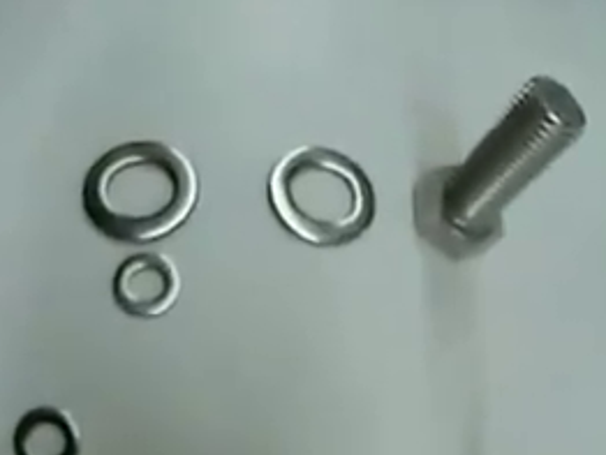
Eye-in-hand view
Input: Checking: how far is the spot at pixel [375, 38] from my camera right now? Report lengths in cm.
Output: The camera is 20.3 cm from the spot at pixel [375, 38].
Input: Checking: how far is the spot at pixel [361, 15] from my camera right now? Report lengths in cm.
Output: The camera is 20.9 cm from the spot at pixel [361, 15].
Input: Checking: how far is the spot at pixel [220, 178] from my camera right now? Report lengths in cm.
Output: The camera is 15.3 cm from the spot at pixel [220, 178].
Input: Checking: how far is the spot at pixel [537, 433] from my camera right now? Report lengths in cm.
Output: The camera is 13.9 cm from the spot at pixel [537, 433].
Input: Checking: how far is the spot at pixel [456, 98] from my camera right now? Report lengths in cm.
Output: The camera is 19.6 cm from the spot at pixel [456, 98].
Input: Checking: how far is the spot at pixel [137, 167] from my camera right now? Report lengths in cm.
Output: The camera is 14.9 cm from the spot at pixel [137, 167].
